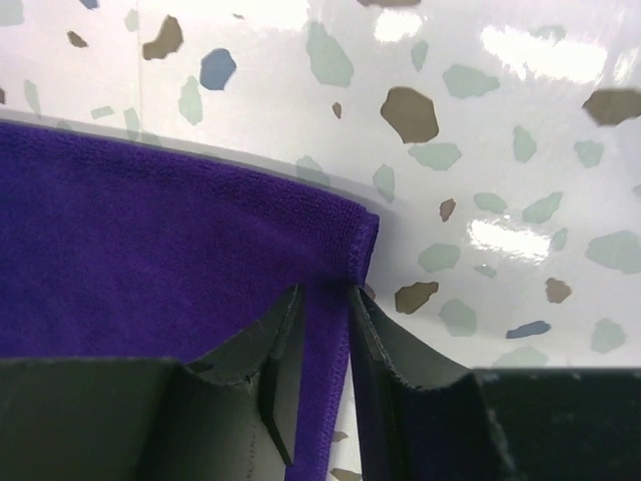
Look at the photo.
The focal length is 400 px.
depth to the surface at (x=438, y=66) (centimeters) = 12.5
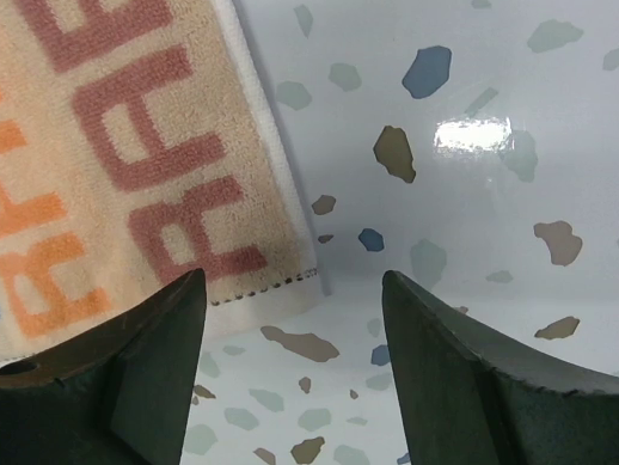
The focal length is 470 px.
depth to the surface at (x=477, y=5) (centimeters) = 12.7
